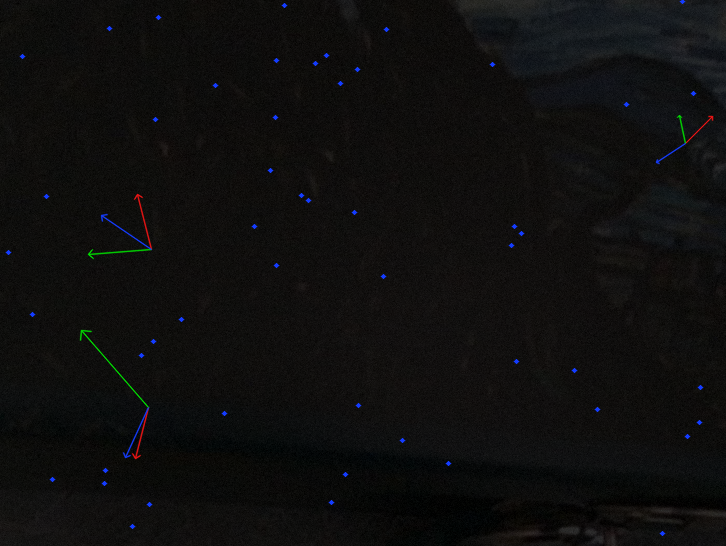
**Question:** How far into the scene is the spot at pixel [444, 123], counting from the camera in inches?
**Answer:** 2.7

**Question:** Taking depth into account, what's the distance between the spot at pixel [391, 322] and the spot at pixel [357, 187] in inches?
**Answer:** 0.4

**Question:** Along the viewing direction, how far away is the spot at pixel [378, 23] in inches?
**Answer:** 2.7

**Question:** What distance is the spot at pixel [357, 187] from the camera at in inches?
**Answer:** 2.5

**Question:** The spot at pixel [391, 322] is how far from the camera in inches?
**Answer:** 2.4

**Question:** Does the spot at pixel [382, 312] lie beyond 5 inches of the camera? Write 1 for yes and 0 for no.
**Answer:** 0

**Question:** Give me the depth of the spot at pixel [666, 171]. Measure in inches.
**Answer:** 2.9

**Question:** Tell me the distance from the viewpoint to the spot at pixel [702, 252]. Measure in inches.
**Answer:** 2.8

